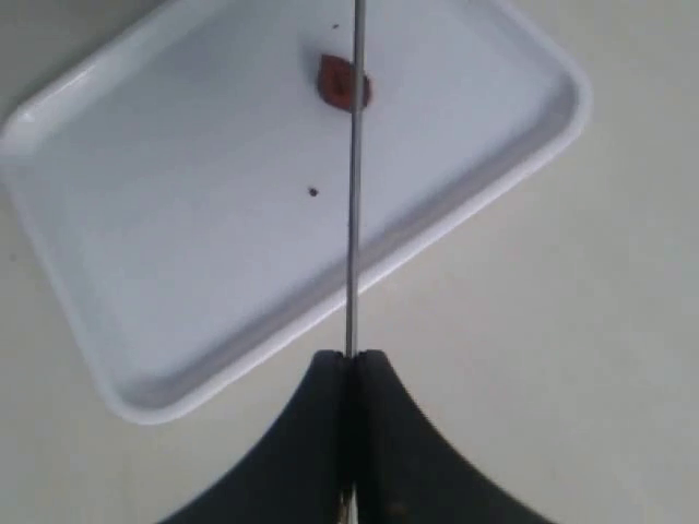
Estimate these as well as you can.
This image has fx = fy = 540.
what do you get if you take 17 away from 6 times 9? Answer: 6 times 9 is 54, and taking away 17 leaves 37.
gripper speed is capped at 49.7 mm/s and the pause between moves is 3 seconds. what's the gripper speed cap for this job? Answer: the gripper speed is capped at 49.7 mm/s.
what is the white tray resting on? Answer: a pale, plain surface
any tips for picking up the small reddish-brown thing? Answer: close the gripper slowly and squeeze lightly so you don't crush it or knock it away.
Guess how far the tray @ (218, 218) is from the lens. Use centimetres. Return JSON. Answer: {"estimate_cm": 25.8}
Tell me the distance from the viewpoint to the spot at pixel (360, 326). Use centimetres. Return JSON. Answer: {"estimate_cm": 23.3}
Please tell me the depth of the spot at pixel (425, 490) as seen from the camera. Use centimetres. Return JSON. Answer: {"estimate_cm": 6.8}
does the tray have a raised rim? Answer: yes, it does
